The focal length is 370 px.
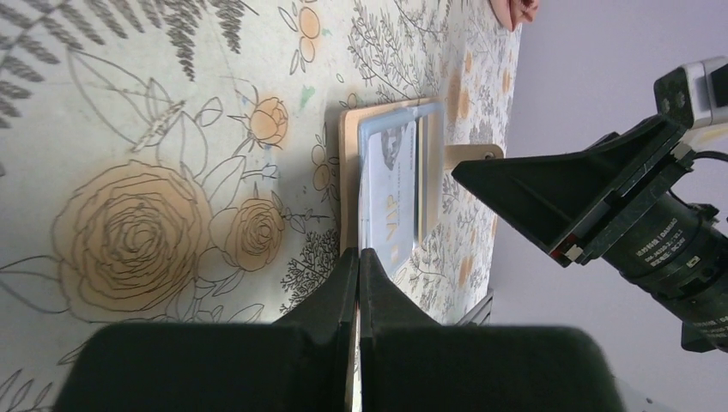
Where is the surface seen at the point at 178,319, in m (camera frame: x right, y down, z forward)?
(-0.054, 0.032, 0.106)

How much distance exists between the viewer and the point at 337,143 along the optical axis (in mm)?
168

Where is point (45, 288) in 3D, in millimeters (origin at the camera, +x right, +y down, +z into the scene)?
(-67, 16, 76)

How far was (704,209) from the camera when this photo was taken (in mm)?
227

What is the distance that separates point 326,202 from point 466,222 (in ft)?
0.99

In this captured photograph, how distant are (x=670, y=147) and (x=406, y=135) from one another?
0.14 metres

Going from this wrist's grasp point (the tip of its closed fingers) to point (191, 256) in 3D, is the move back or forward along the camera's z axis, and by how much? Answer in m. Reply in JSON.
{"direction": "back", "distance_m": 0.043}

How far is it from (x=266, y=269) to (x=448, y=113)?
23.4cm

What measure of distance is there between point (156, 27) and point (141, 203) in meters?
0.04

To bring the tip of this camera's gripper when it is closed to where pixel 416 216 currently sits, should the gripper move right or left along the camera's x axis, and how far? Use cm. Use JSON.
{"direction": "right", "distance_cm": 3.5}

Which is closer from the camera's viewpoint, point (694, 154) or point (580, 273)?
point (694, 154)

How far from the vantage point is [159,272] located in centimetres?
9.8

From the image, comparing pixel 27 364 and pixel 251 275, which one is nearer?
pixel 27 364

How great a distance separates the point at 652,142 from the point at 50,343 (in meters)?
0.27

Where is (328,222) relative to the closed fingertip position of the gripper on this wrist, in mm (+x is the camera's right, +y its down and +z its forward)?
(-15, -13, 21)

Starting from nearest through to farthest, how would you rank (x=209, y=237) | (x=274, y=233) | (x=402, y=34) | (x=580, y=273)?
(x=209, y=237) < (x=274, y=233) < (x=402, y=34) < (x=580, y=273)

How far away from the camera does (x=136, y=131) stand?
0.290ft

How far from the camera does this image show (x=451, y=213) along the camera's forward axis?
14.42 inches

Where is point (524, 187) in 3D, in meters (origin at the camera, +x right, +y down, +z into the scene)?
(0.101, -0.014, 0.236)

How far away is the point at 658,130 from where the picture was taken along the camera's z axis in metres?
0.20

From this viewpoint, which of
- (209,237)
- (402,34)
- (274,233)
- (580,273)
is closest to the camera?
(209,237)

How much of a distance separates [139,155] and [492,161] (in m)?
0.21

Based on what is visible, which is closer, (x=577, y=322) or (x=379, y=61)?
(x=379, y=61)

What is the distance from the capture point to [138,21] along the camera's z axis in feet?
0.28

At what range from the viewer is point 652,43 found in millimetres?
599

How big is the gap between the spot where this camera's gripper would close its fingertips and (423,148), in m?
0.11

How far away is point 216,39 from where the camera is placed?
10.5 centimetres
